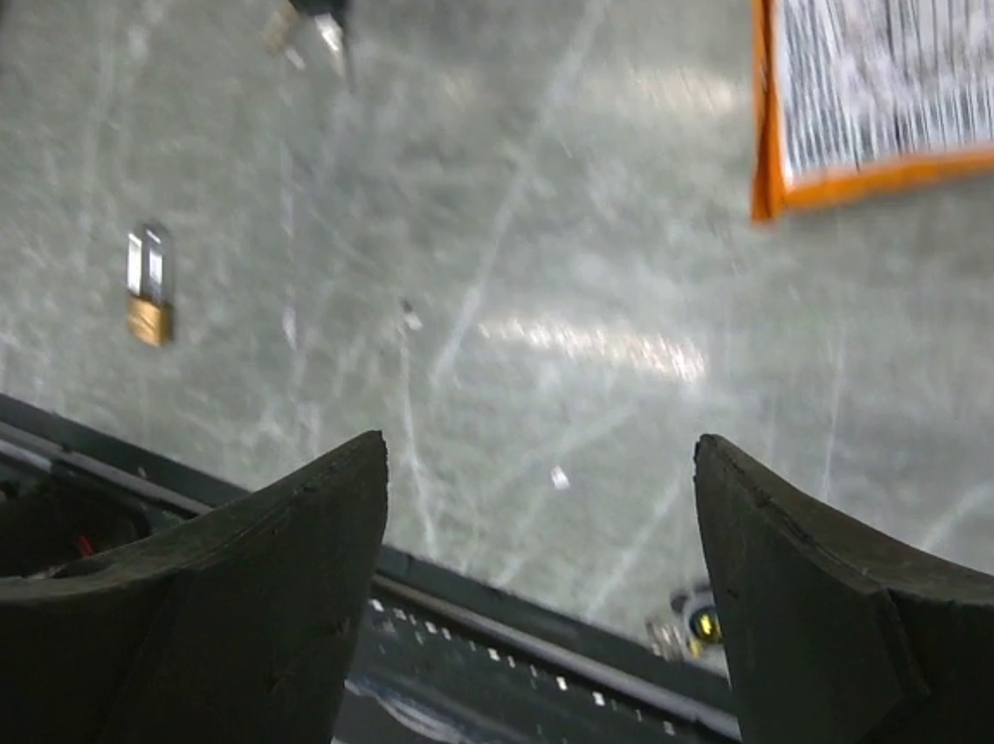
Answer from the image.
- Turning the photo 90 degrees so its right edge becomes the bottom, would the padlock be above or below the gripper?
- above
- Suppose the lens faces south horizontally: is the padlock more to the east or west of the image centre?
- east
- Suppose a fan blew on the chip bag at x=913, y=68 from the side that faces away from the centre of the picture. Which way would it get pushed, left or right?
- left
